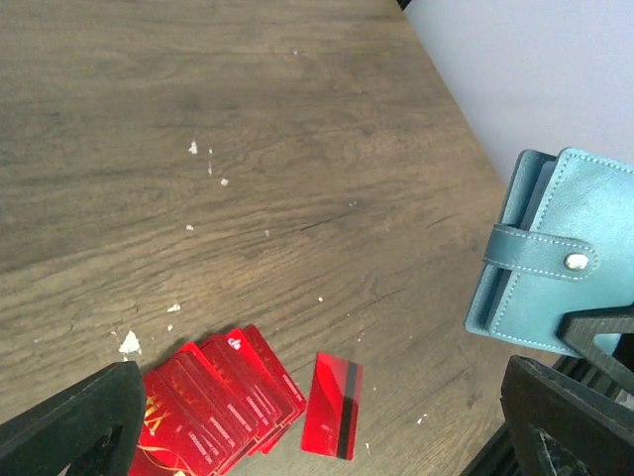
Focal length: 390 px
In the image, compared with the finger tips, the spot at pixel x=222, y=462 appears lower.
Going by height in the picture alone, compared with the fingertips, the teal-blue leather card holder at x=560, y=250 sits higher.
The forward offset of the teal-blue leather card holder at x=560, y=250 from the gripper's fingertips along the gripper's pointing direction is 103 millimeters.
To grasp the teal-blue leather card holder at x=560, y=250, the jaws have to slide right.
